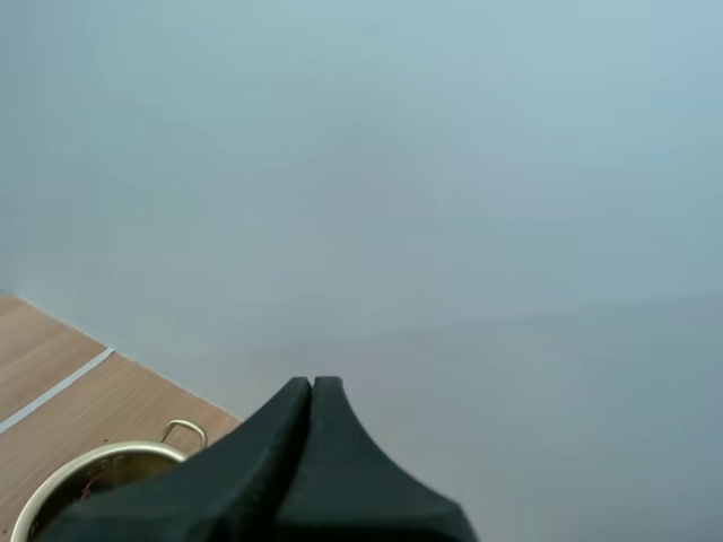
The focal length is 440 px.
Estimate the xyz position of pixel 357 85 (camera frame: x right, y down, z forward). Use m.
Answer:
(-0.006, -0.158, 0.362)

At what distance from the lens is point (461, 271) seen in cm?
41.1

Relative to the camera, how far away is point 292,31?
1.174ft

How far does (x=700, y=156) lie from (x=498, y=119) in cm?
14.4

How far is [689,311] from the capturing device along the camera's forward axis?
0.36 metres

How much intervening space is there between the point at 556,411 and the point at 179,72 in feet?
1.63

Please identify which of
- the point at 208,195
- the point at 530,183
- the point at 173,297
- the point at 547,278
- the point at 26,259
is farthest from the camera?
the point at 26,259

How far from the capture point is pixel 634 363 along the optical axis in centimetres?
39.5

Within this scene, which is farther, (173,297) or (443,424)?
(173,297)

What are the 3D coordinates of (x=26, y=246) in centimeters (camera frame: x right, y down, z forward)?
(-47.4, -4.0, 60.7)

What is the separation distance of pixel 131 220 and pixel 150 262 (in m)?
0.06

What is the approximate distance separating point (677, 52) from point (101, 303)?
2.251 ft

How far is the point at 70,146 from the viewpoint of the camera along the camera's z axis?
49.5 centimetres

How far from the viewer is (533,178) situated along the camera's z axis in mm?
352

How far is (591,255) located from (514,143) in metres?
0.12

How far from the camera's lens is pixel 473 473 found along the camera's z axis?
1.679 ft

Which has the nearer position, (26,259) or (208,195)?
(208,195)

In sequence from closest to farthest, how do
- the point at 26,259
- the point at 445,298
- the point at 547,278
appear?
the point at 547,278 < the point at 445,298 < the point at 26,259

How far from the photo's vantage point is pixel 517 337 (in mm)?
422

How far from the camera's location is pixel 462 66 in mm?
331

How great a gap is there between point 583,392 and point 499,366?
3.21 inches

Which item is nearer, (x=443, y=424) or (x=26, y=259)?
(x=443, y=424)

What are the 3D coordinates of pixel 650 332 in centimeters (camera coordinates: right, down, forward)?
(25.0, 5.0, 37.9)
